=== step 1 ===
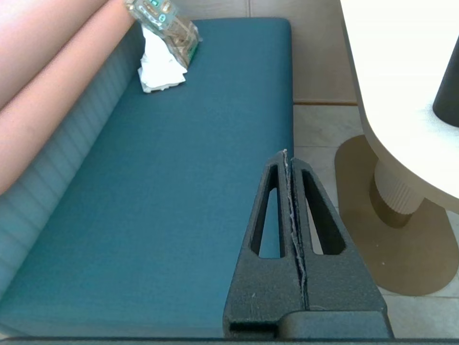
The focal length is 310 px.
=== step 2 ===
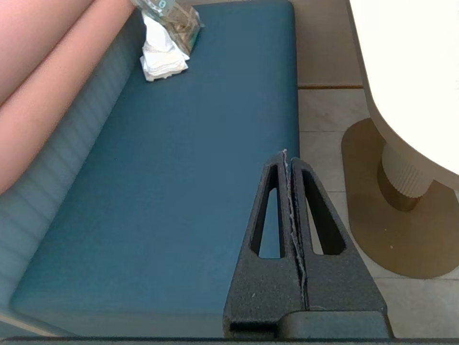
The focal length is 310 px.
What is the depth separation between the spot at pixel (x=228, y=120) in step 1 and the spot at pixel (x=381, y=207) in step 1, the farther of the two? approx. 249 mm
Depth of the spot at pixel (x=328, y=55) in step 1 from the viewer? approx. 1428 mm
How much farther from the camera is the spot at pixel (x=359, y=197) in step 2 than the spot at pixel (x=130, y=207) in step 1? 461 mm
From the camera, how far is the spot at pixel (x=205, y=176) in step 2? approx. 685 mm
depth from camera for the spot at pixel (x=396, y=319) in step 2 approx. 875 mm
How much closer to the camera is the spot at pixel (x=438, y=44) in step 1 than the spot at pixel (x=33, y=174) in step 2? 198 mm
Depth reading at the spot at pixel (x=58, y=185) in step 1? approx. 729 mm
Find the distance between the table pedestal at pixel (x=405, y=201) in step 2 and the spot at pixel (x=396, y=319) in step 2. approx. 381 mm
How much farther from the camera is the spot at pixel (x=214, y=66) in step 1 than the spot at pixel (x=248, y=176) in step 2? 361 mm
